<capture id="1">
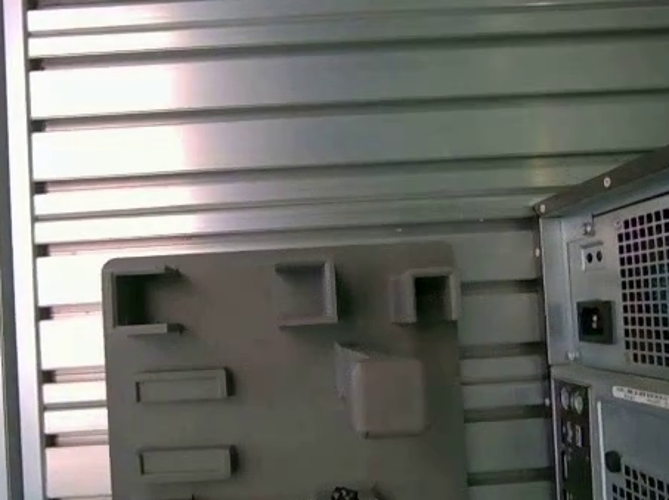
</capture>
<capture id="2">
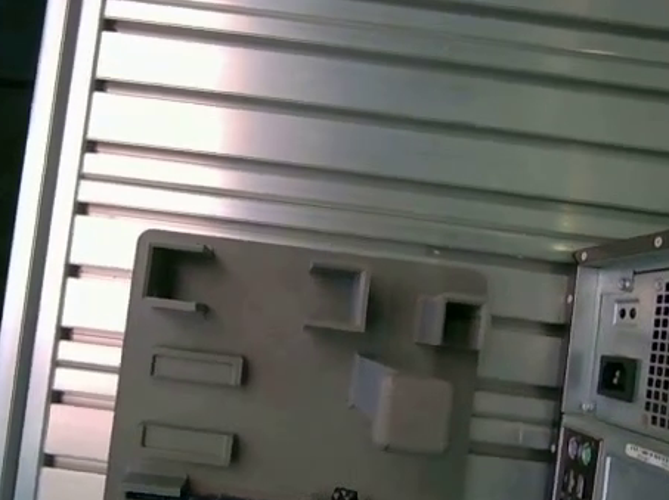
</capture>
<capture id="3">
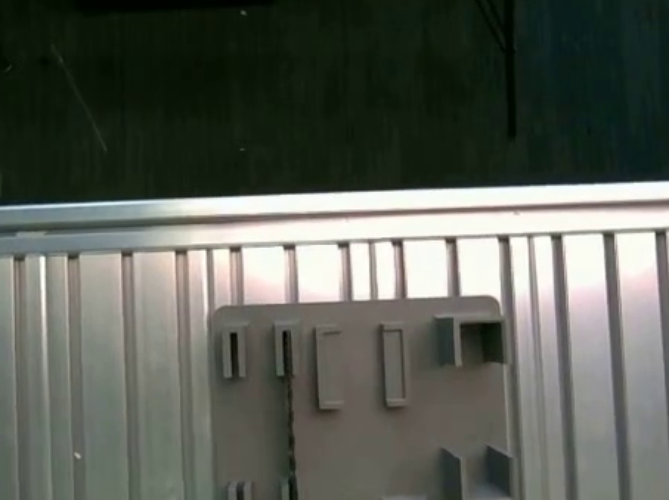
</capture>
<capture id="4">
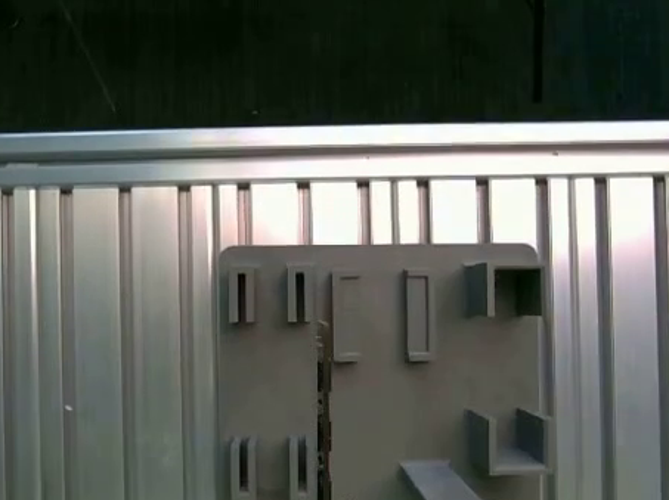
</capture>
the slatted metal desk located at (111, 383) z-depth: 367 millimeters
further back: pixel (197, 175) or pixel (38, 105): pixel (38, 105)
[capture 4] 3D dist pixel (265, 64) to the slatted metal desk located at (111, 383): 963 millimeters
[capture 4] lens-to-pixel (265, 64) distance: 1212 millimeters
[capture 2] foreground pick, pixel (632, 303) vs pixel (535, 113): pixel (632, 303)
